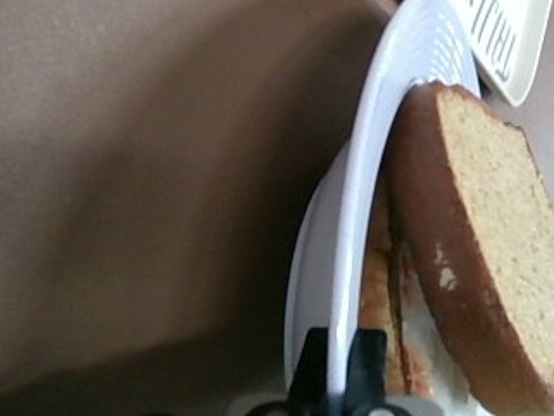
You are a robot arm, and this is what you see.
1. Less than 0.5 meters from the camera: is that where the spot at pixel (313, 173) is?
yep
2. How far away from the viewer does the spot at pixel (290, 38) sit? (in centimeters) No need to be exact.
roughly 20 centimeters
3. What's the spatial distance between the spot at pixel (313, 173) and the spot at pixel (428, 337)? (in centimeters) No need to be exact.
roughly 7 centimeters
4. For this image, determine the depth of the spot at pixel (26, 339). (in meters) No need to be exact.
roughly 0.15 meters
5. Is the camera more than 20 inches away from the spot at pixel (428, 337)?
nope
